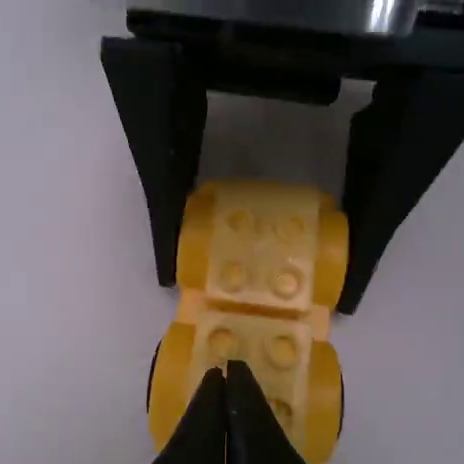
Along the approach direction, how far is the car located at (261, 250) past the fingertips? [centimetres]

3.3 centimetres.

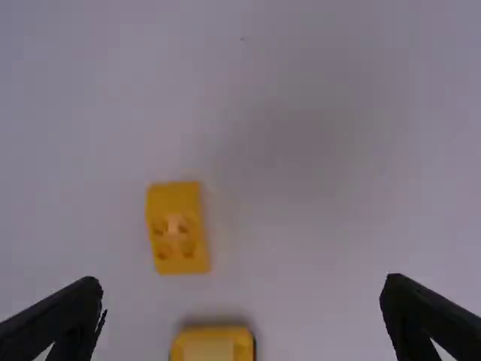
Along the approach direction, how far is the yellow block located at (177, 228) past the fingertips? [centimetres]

7.5 centimetres.

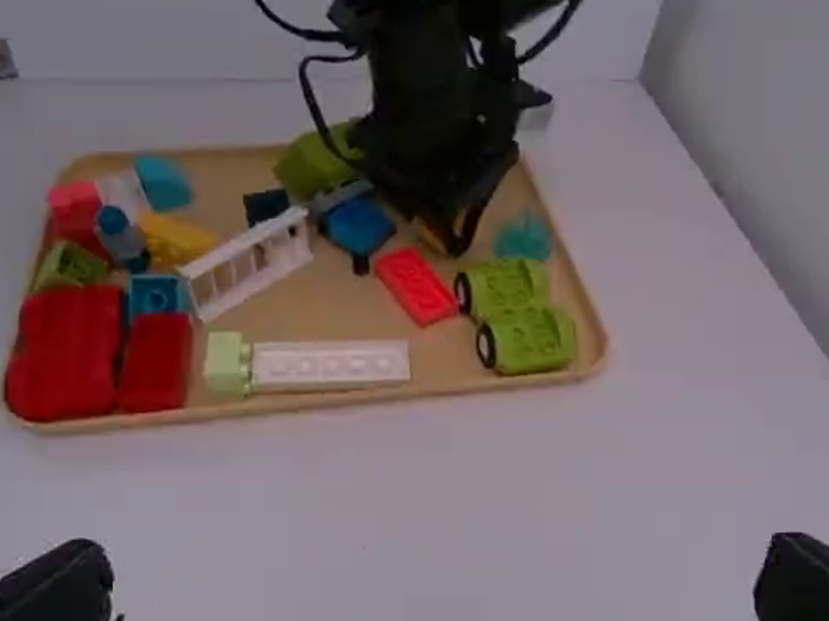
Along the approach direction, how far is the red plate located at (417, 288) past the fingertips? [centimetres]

36.7 centimetres.

